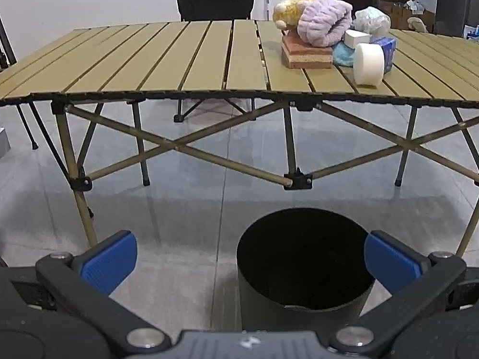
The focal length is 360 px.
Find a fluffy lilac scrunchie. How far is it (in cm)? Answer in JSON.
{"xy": [326, 19], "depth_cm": 52.0}
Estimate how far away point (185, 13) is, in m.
1.561
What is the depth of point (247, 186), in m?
1.116
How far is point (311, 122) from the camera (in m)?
1.512
